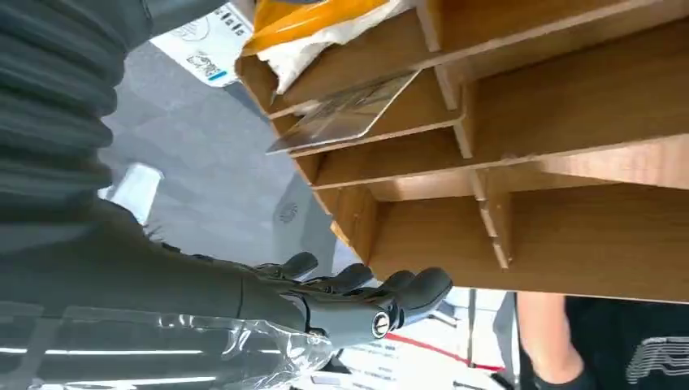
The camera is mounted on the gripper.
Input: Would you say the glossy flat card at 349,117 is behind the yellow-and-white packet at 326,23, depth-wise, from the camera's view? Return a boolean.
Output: False
